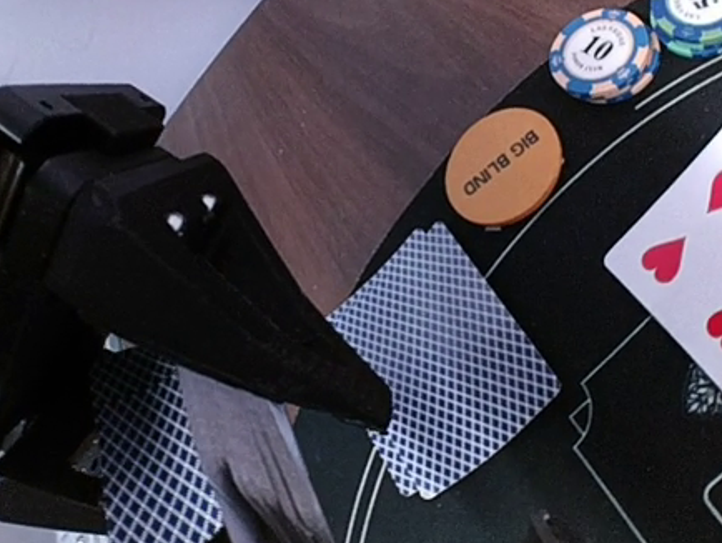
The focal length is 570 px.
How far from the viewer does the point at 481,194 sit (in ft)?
0.671

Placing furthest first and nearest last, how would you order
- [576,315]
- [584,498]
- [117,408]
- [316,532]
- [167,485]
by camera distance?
[576,315]
[584,498]
[117,408]
[167,485]
[316,532]

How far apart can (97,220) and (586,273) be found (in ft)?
0.472

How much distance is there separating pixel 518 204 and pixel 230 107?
25.7 centimetres

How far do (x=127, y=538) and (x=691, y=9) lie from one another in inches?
8.96

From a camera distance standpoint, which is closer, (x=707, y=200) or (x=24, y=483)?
(x=24, y=483)

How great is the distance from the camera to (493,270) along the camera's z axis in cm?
19.5

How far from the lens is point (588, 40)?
18.5 cm

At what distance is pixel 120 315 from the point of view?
9.3 centimetres

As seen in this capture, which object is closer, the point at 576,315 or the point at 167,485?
the point at 167,485

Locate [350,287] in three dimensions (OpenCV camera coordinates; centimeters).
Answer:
(-0.5, 0.7, 24.4)

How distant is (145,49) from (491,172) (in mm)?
384

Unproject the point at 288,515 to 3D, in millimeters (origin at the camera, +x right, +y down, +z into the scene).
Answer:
(-12, 39, 85)

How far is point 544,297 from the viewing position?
179 millimetres

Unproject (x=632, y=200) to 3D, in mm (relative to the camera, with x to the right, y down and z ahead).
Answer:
(88, -22, 167)

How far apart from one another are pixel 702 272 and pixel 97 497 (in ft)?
0.568

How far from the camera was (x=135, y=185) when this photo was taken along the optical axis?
0.315 ft

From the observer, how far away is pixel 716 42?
15.2cm

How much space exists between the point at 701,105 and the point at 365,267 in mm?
145

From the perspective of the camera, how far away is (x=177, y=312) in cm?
9.6

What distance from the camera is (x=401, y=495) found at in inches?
7.45

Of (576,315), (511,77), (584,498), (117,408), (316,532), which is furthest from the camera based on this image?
(511,77)

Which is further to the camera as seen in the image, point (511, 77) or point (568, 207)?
point (511, 77)
